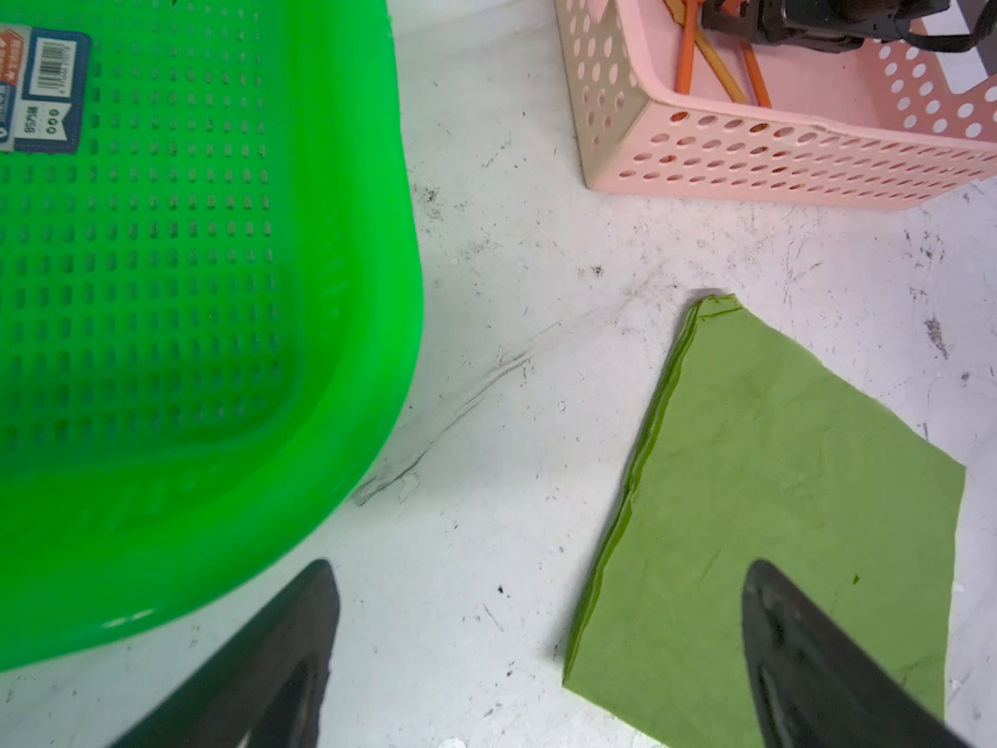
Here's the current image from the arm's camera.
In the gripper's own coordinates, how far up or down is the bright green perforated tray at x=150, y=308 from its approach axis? Target offset 8 millimeters up.
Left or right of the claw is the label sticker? It's left for the label sticker.
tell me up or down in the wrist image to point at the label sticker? Up in the wrist-cam view.
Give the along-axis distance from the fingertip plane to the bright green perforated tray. The bright green perforated tray is 107 millimeters ahead.
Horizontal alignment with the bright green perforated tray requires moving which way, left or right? Left.
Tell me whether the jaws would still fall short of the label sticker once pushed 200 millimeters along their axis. No
